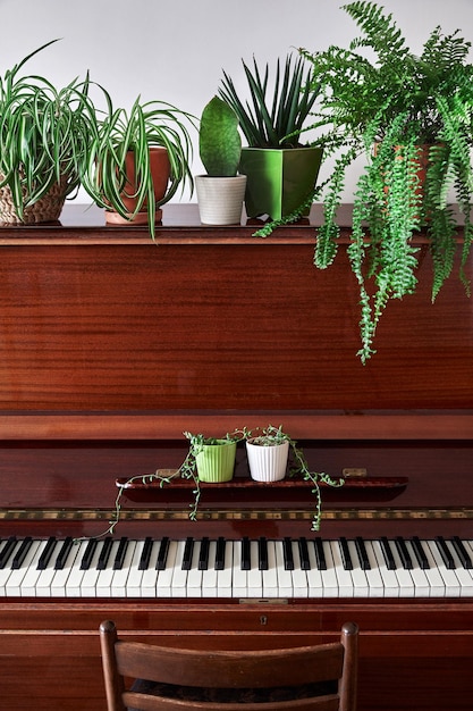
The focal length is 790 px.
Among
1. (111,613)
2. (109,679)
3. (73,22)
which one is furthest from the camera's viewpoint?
(73,22)

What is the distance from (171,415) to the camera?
204 centimetres

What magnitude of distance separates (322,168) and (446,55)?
0.79 meters

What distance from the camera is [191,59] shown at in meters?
2.42

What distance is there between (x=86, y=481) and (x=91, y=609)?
13.2 inches

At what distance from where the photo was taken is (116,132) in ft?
6.21

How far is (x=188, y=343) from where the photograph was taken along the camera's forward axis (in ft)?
6.56

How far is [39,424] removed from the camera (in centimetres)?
205

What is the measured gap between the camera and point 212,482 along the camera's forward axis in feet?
6.55

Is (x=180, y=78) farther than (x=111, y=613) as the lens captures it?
Yes

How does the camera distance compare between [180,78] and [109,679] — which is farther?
[180,78]

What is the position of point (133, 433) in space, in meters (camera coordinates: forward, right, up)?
(2.05, -0.27, -0.20)

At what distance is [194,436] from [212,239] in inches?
19.7

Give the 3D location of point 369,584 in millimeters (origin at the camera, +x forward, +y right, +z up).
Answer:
(1863, 312, -537)

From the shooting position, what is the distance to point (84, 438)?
2059 mm

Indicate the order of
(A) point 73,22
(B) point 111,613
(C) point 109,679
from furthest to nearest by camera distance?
1. (A) point 73,22
2. (B) point 111,613
3. (C) point 109,679

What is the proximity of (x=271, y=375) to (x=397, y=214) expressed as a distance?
0.54 meters

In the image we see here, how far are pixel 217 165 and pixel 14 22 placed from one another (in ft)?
3.28

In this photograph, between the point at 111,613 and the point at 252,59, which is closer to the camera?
the point at 111,613

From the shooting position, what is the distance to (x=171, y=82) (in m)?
2.44

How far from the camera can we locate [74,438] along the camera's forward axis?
206 centimetres

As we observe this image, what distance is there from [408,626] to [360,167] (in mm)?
1361

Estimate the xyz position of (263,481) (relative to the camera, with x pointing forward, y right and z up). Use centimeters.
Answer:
(200, 7, -32)
